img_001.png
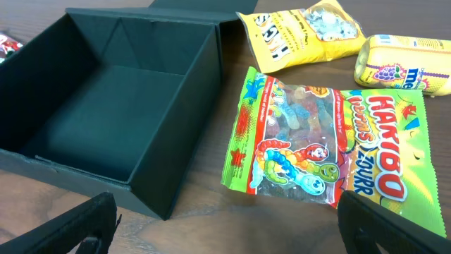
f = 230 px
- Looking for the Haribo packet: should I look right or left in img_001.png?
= right
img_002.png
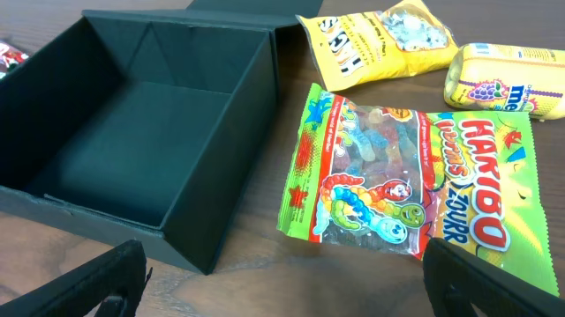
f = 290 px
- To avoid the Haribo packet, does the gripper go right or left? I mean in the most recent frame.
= left
